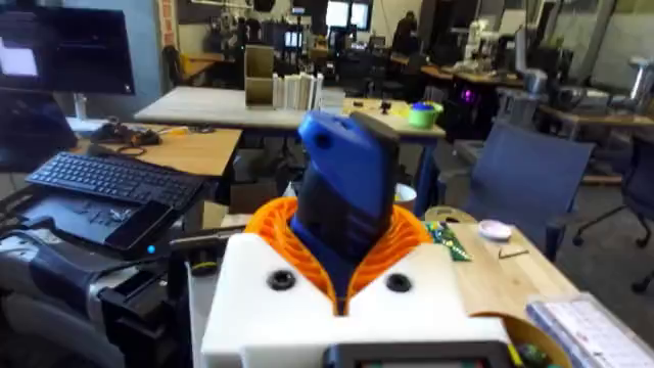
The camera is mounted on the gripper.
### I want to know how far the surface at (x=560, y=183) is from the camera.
1.59 meters.

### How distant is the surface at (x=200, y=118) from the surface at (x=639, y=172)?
2.70 meters.

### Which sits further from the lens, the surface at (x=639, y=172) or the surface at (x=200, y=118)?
The surface at (x=639, y=172).

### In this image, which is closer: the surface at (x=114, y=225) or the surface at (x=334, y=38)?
The surface at (x=114, y=225).

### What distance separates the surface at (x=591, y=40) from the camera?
4.71 meters.

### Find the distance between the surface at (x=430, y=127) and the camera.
1.98 meters.

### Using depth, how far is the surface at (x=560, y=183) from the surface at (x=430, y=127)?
0.66 meters.

